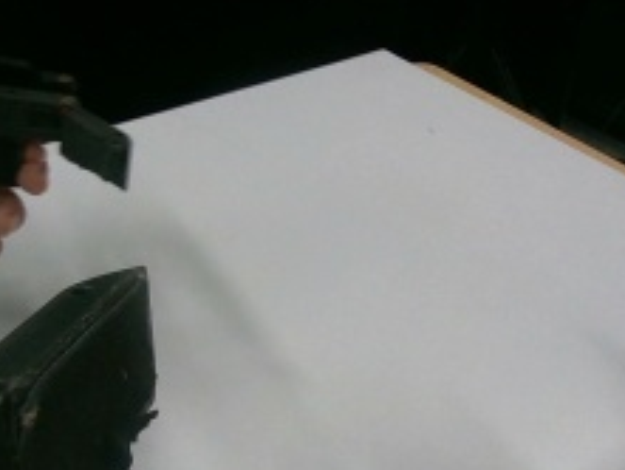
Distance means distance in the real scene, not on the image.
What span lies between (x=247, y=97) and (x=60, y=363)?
1.953 ft

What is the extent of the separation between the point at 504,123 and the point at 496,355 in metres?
0.293

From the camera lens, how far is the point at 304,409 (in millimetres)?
333

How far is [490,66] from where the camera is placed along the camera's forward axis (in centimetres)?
162.3

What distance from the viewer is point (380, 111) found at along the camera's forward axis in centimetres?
60.6

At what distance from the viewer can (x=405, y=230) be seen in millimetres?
454

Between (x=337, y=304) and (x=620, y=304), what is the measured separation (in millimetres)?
181

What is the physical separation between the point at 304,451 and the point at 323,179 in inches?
10.15

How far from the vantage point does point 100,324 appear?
76 mm

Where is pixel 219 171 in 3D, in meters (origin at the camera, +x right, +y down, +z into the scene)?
(-0.079, -0.054, 0.534)

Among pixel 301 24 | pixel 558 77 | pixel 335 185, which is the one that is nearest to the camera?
pixel 335 185

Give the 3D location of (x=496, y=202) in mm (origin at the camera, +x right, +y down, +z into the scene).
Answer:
(144, -25, 478)

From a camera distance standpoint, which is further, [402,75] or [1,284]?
[402,75]

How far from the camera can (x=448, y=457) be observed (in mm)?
303

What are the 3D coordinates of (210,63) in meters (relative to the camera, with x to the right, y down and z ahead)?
(-0.195, -0.330, 1.221)

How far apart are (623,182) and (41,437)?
51.5cm

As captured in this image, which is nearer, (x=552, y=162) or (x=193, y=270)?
(x=193, y=270)

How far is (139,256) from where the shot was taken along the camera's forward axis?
1.473ft

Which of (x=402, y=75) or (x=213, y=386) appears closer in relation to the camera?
(x=213, y=386)

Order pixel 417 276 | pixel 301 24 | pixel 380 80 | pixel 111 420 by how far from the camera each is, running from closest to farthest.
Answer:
pixel 111 420, pixel 417 276, pixel 380 80, pixel 301 24

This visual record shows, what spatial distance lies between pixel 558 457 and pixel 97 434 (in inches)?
11.15

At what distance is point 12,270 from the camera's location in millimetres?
443

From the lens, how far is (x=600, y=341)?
35.7 centimetres
